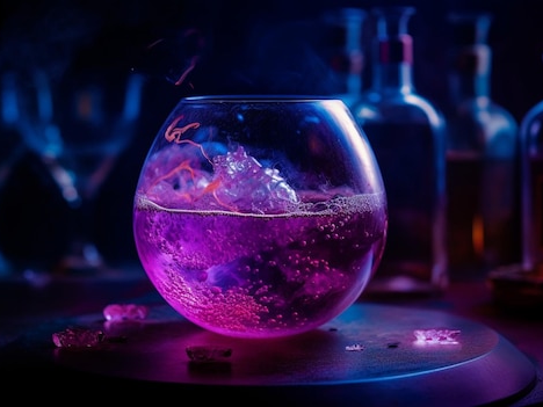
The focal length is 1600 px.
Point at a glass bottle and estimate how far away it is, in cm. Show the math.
Position in the image: (406, 162)
Edge pixels: (390, 9), (420, 292)
Size in pixels = √((420 − 390)² + (292 − 9)²) = 285 px
Real size ≈ 27.4 cm
Distance = focal length × real size / size in pixels = 1600 × 27.4 / 285 = 153.8 cm
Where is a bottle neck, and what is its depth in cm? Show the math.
Position in the image: (395, 64)
Edge pixels: (392, 88), (396, 36)
Size in pixels = √((396 − 392)² + (88 − 36)²) = 52 px
Real size ≈ 5.0 cm
Distance = focal length × real size / size in pixels = 1600 × 5.0 / 52 = 153.8 cm
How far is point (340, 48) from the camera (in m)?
1.61
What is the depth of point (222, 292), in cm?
116.7
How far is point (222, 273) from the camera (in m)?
1.16
